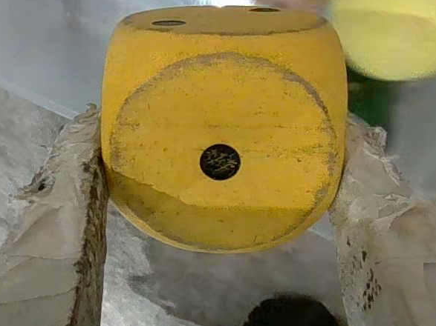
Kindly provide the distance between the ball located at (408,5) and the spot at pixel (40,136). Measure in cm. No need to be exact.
40
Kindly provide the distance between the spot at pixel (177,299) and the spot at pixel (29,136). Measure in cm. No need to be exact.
27
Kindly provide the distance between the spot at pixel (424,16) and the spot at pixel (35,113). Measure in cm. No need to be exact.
38
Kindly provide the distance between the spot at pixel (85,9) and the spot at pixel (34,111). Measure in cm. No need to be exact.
16
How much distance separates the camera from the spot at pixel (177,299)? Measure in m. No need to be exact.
0.59
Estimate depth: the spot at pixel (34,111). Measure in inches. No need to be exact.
19
